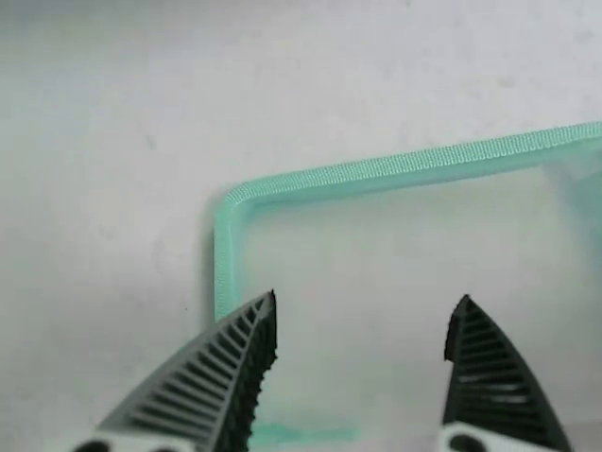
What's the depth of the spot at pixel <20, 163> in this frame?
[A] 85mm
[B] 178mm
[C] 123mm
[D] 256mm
[D]
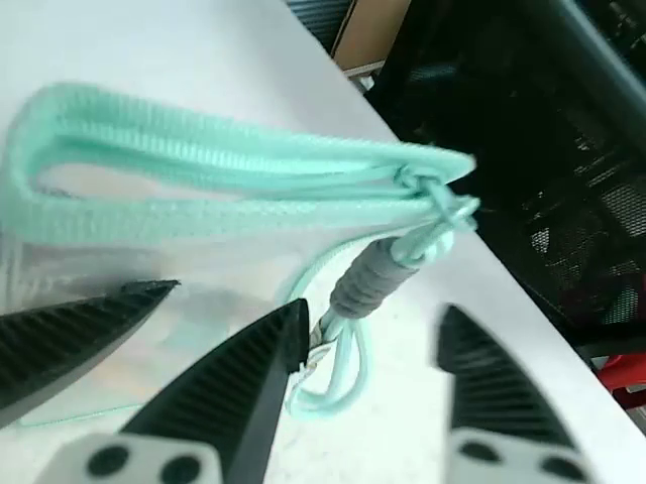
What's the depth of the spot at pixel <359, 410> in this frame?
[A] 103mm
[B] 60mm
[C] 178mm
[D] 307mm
[D]
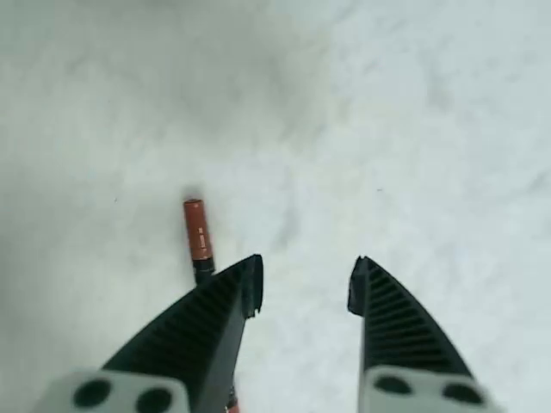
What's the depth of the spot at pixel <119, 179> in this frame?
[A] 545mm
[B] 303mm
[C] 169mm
[C]
